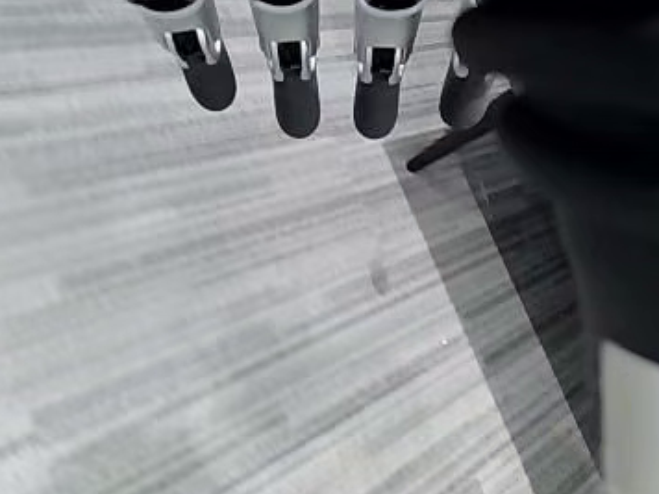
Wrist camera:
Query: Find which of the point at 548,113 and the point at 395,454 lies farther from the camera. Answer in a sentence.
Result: Measured from the camera, the farther of the point at 548,113 and the point at 395,454 is the point at 395,454.
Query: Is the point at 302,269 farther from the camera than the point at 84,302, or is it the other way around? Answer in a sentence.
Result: Comparing how far the point at 302,269 and the point at 84,302 are from the camera, the farther is the point at 302,269.
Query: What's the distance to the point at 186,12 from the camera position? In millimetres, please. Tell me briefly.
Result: The point at 186,12 sits 134 millimetres from the camera.
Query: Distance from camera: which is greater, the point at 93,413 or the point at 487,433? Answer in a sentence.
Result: Between the point at 93,413 and the point at 487,433, the one lying at greater depth is the point at 487,433.
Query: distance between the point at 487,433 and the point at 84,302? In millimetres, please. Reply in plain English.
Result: Straight-line distance, the point at 487,433 to the point at 84,302: 567 millimetres.
